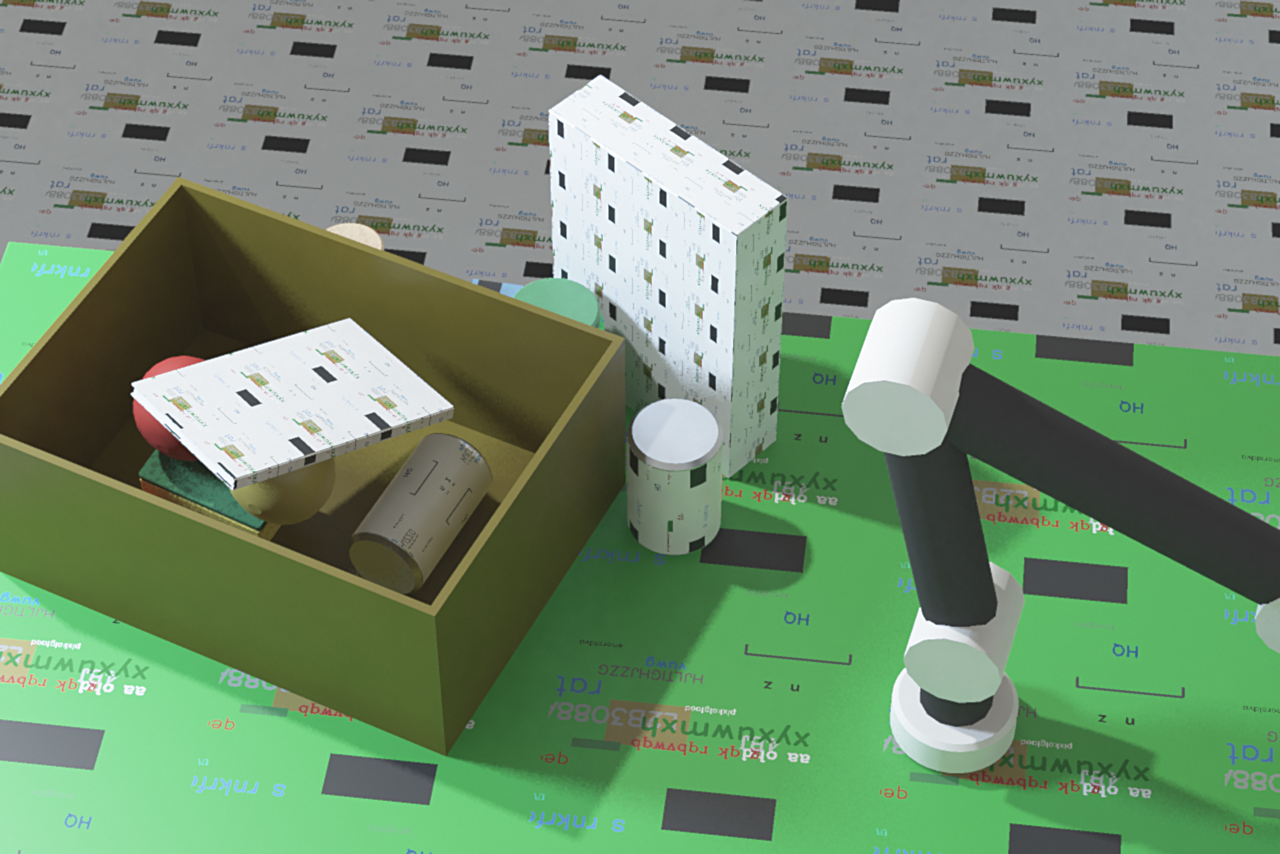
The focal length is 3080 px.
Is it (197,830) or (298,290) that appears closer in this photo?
(197,830)

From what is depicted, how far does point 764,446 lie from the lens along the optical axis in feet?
8.180

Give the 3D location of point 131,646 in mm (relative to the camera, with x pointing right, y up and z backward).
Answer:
(-391, -169, -2364)

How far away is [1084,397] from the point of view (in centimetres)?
253.5

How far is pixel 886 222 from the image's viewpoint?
3.942 metres

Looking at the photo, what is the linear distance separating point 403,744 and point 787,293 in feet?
5.405

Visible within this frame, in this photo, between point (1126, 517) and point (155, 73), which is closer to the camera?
point (1126, 517)

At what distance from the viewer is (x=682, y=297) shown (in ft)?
7.782

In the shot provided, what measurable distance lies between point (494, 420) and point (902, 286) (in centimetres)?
146.2

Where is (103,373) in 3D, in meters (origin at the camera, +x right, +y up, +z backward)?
(-0.427, 0.043, -2.446)

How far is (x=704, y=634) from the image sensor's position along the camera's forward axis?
237.2cm

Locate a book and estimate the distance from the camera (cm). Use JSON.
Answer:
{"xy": [291, 403], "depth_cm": 232.2}

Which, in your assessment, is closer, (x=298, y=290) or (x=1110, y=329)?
(x=298, y=290)

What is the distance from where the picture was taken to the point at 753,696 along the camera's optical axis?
7.652ft

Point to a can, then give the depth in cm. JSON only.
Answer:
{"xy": [674, 476], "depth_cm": 234.7}

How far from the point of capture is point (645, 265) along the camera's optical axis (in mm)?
2385

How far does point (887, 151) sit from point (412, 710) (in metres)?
1.913

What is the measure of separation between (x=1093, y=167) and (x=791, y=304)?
472 millimetres

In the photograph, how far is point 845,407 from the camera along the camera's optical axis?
2.033 m
